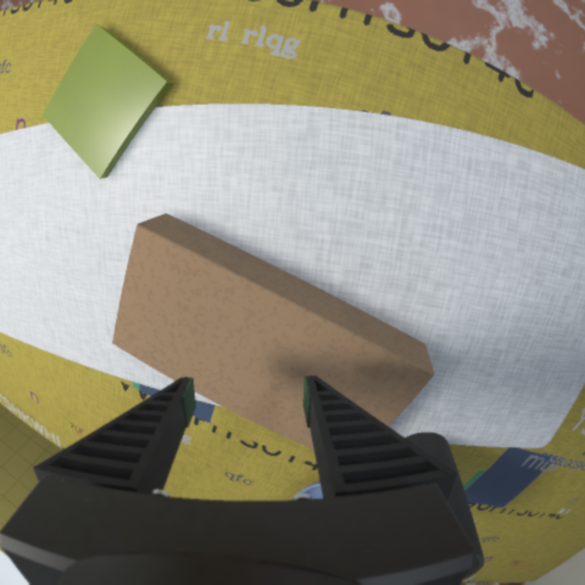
The gap from the gripper tips to pixel x=386, y=340 is around 81 mm.
Depth-wise, along the approach, the box at x=256, y=332 lies in front of the fingers by 35 mm.
In the gripper's camera frame, the direction toward the tile at x=105, y=100 is up.
Measured against the claw, the tile at x=105, y=100 lies left.
